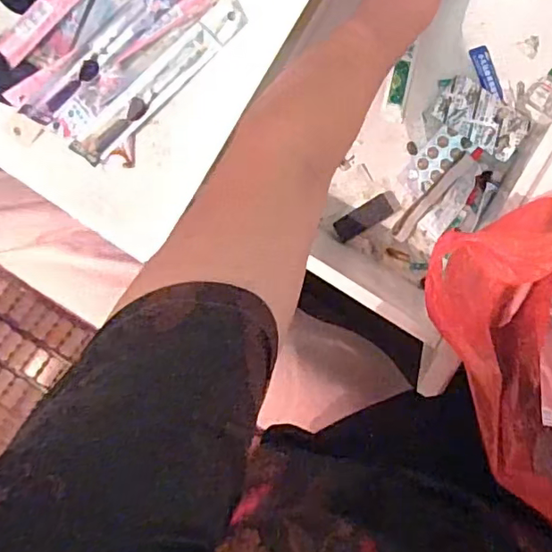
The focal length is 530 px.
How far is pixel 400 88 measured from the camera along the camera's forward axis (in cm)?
55.2

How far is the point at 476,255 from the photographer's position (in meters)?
0.325

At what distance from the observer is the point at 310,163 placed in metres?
0.323

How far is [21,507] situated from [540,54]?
1.834ft

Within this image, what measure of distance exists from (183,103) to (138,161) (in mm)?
63

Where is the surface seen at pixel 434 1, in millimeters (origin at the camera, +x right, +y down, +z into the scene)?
(148, -260, 442)

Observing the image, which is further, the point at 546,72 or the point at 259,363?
the point at 546,72

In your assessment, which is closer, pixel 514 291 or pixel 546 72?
pixel 514 291

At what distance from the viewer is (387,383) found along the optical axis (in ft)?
2.109

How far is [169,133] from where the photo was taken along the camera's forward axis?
1.518ft

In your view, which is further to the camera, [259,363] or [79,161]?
[79,161]

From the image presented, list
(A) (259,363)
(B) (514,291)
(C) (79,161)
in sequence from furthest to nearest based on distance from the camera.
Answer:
1. (C) (79,161)
2. (B) (514,291)
3. (A) (259,363)

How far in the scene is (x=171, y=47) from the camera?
43.6 centimetres

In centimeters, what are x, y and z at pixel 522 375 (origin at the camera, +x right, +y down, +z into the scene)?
(18.5, 7.3, 39.0)

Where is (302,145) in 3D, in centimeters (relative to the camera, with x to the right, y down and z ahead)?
(1.7, -8.0, 31.2)

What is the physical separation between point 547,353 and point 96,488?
32.3 cm

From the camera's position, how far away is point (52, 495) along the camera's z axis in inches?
7.51

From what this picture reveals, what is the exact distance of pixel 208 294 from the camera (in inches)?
9.92

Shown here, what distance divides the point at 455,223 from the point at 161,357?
1.381 feet

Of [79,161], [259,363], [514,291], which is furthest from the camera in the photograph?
[79,161]

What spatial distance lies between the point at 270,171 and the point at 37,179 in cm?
28.7

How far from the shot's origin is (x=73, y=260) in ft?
2.103

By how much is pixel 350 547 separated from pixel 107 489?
113 millimetres
